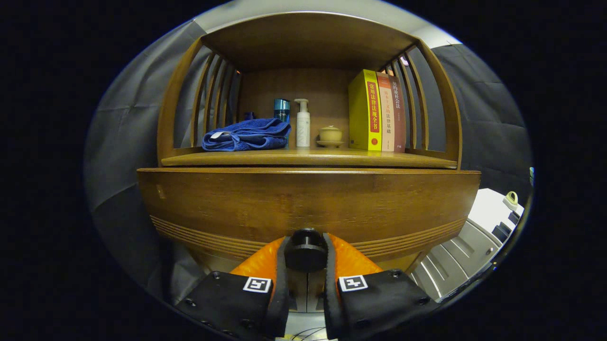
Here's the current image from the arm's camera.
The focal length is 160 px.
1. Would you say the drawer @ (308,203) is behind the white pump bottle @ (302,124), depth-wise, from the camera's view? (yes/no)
no
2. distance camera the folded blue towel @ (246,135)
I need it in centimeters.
28.5
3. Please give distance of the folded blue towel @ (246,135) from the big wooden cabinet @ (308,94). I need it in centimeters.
36.8
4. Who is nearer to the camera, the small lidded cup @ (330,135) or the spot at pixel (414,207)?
spot at pixel (414,207)
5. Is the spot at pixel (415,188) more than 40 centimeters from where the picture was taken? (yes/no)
no
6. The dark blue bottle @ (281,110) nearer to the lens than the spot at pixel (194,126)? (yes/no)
no
